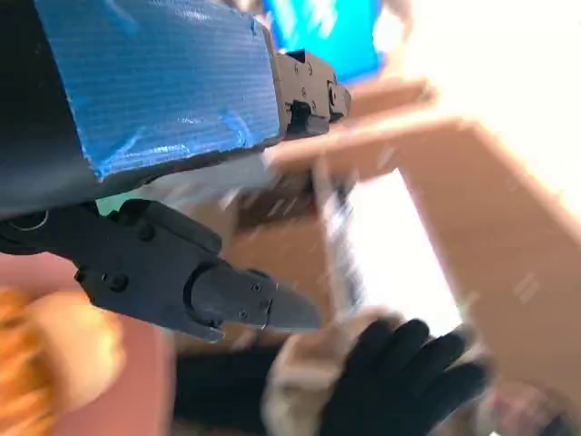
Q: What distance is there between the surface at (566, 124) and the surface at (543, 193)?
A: About 23.0 inches.
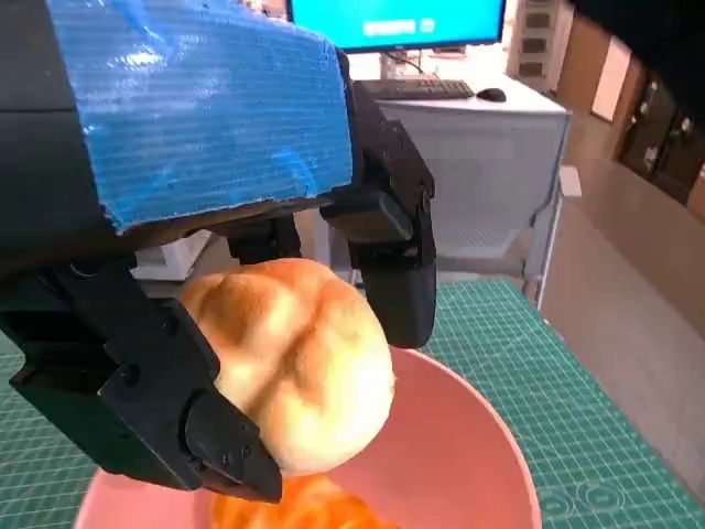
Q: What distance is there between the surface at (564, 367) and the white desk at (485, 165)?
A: About 27.2 inches.
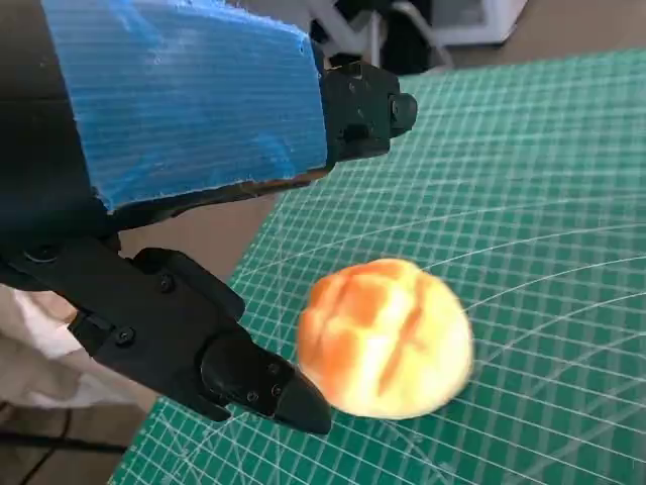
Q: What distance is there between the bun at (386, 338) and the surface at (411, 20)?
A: About 51.4 inches.
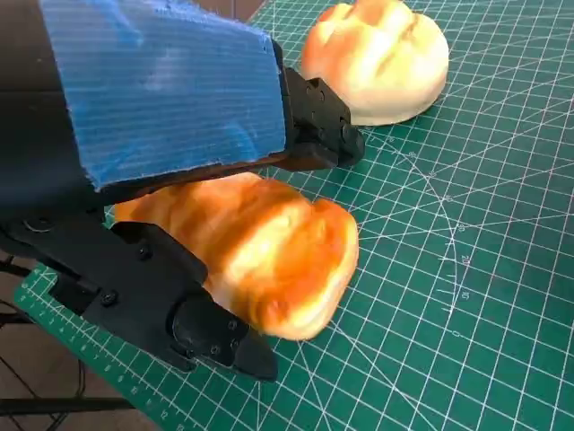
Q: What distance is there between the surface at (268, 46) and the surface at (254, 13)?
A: About 10.1 inches.
